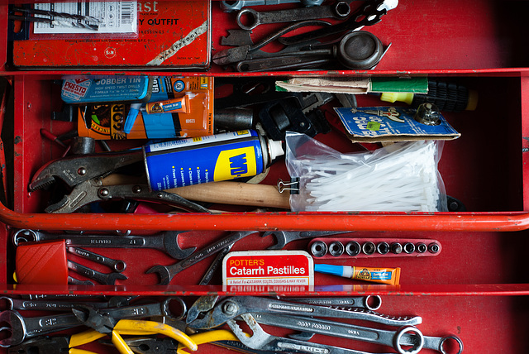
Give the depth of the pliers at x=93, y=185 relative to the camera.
Around 66.1 cm.
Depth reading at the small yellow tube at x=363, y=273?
Around 66.9 cm.
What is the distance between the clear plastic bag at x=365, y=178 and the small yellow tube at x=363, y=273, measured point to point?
Around 10.1 cm.
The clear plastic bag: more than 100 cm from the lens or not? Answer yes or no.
No.
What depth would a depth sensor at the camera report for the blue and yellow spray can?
Around 64.7 cm.
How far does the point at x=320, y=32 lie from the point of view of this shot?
Around 63.3 cm.
